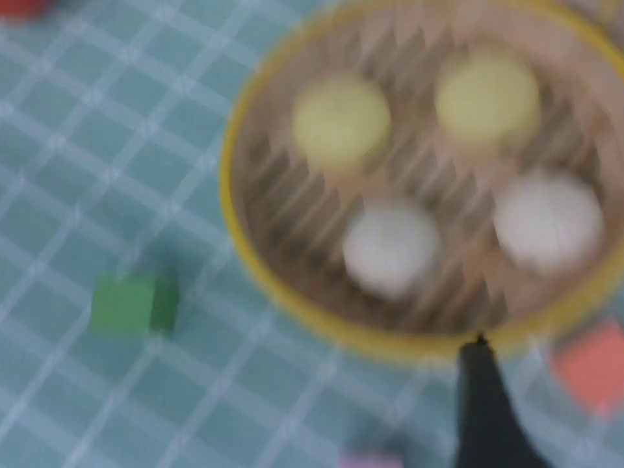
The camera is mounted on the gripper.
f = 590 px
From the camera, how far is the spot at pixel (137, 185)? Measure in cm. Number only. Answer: 46.8
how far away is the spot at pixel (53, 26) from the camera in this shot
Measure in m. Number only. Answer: 0.563
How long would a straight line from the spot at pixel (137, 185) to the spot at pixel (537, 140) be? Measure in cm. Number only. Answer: 29.6
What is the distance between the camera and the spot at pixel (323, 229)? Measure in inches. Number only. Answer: 14.1
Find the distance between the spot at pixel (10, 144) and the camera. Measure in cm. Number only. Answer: 52.6
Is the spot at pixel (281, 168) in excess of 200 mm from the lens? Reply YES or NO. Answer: YES
